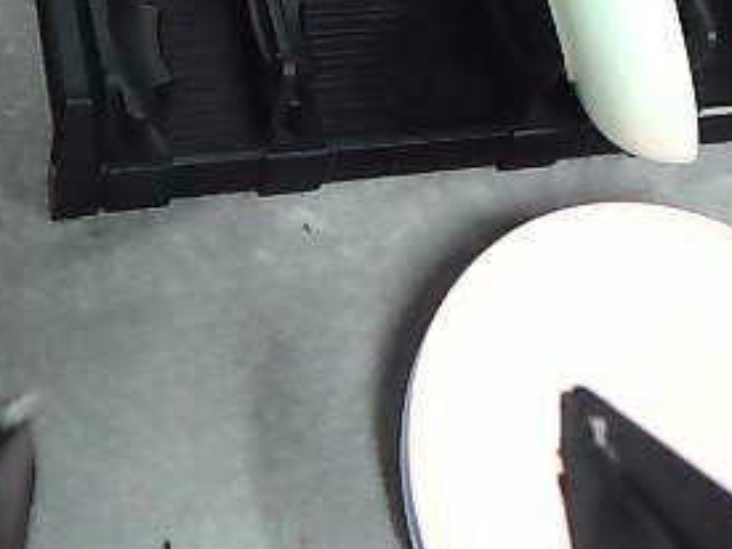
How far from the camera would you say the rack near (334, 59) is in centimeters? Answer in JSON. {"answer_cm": 46.1}
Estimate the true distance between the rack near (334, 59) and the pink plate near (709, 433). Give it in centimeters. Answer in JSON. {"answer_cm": 19.4}
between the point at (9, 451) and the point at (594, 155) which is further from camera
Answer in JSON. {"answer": "point at (594, 155)"}
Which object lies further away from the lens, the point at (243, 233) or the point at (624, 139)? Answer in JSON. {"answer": "point at (243, 233)"}
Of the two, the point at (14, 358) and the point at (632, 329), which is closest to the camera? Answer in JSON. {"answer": "point at (14, 358)"}
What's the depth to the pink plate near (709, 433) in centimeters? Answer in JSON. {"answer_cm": 45.2}
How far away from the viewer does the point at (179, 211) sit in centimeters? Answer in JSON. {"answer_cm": 42.9}
